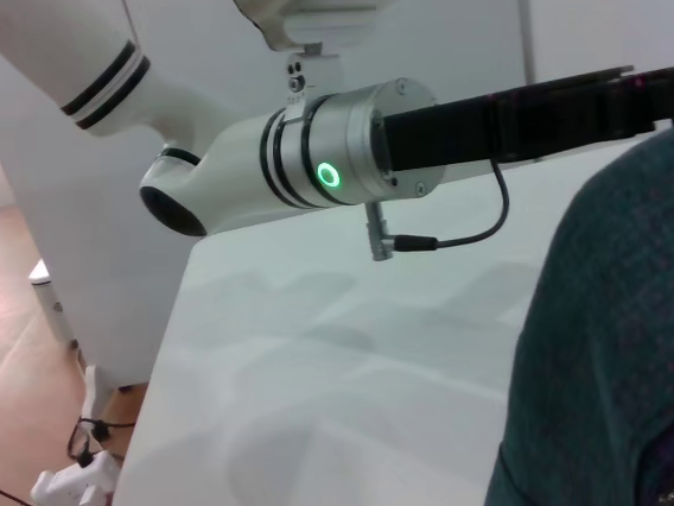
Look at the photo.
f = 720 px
- In terms of distance to the camera, which is greater: point x=17, y=367 or point x=256, y=412?
- Point x=17, y=367
- Nearer to camera: point x=195, y=396, or point x=30, y=369?
- Point x=195, y=396
- Guess how far point x=16, y=429 is from the lens.
- About 2190 millimeters
- Between point x=358, y=469 and point x=523, y=251, what's closest to the camera?
- Point x=358, y=469
